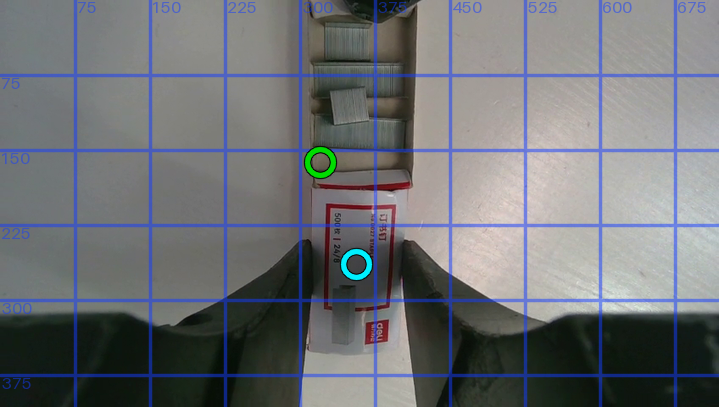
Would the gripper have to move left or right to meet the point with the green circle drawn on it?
Left.

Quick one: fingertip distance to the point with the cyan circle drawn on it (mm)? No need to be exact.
10 mm.

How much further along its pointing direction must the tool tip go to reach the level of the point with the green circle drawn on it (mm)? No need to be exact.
23 mm.

